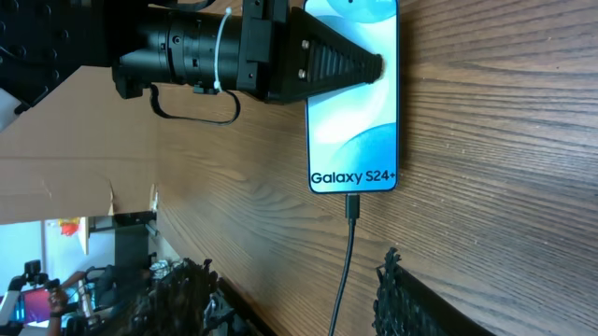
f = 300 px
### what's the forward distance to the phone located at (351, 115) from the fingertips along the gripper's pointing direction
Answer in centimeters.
16.5 centimeters

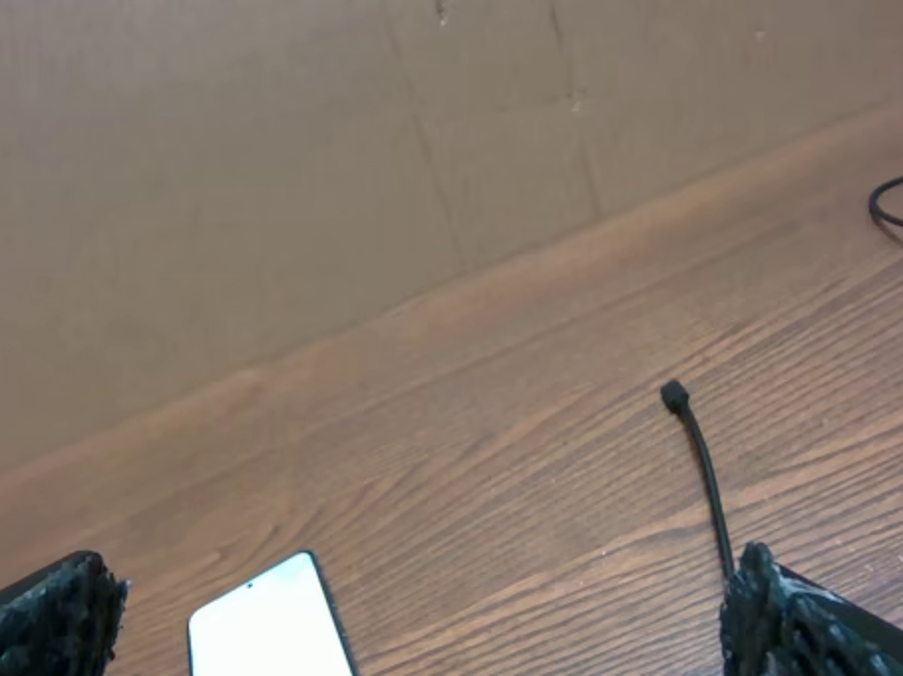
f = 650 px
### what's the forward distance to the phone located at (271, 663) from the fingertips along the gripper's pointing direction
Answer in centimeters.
13.6 centimeters

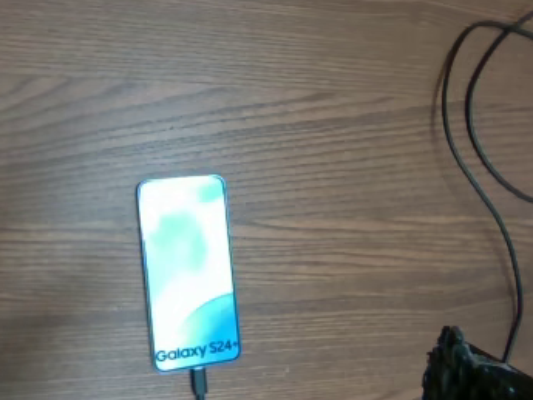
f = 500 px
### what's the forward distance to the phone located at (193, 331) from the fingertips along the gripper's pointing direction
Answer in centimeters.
25.1 centimeters

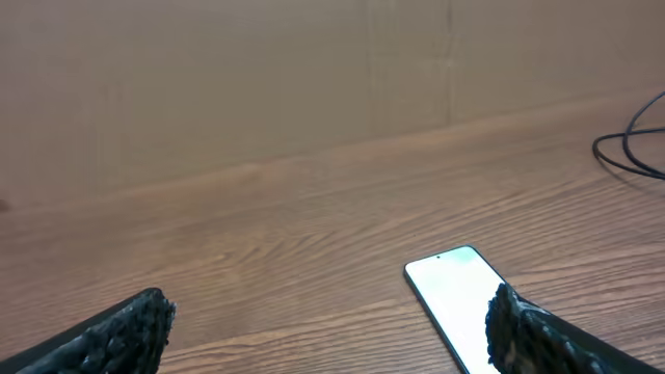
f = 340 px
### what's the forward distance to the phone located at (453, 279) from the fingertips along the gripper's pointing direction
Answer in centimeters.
16.6 centimeters

